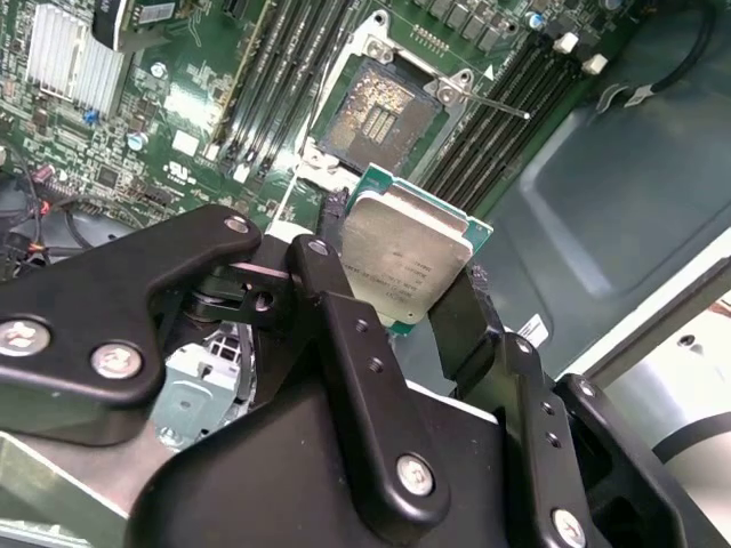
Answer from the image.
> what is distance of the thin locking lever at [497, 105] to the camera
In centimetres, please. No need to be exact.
Depth: 25 cm.
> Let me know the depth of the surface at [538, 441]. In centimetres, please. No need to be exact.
Looks like 8 cm.
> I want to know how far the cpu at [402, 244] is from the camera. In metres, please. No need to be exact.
0.14 m.
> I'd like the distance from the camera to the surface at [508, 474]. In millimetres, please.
It's 81 mm away.
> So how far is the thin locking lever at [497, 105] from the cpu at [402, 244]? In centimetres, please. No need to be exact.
They're about 15 cm apart.
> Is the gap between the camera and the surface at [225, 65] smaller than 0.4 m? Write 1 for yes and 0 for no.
1
